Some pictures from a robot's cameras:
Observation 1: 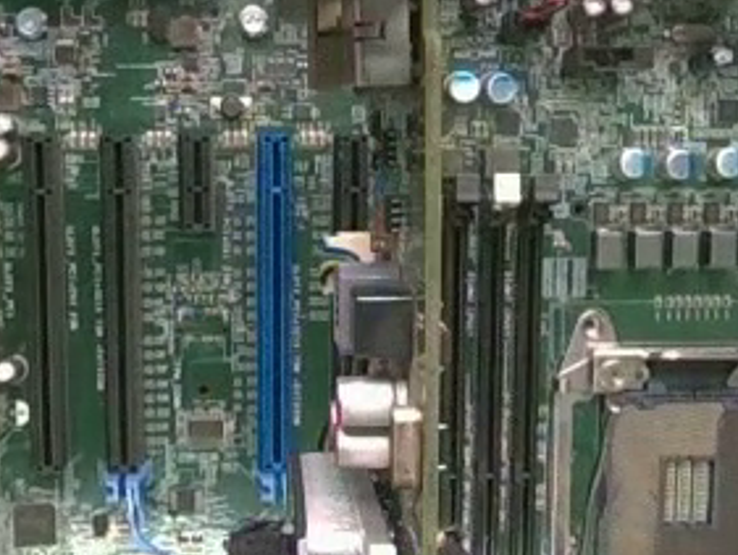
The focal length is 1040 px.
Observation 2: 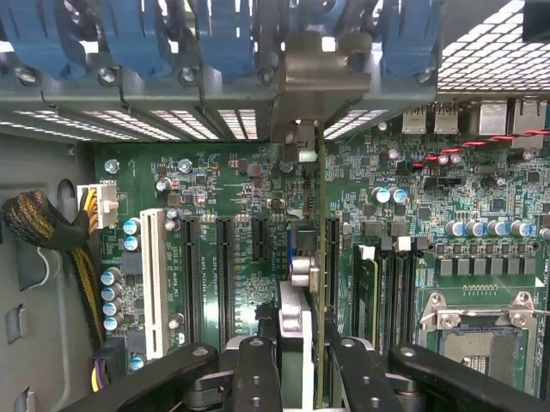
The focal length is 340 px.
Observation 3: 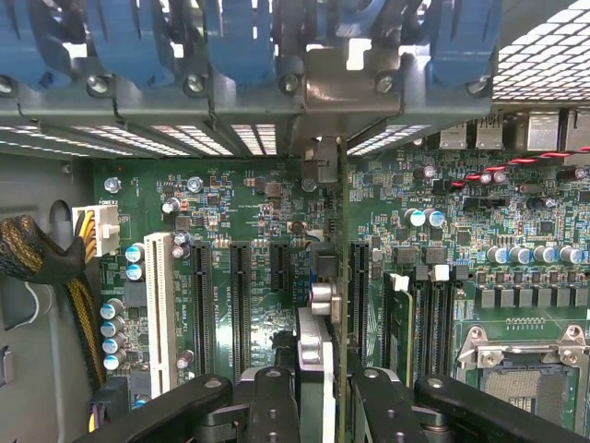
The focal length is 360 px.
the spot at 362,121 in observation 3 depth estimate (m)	0.089
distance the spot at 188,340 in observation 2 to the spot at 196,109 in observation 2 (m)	0.152
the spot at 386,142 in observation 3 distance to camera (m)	0.128
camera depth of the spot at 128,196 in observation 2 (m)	0.196
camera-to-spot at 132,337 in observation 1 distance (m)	0.276
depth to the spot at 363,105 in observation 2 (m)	0.097
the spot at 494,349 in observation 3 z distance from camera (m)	0.197
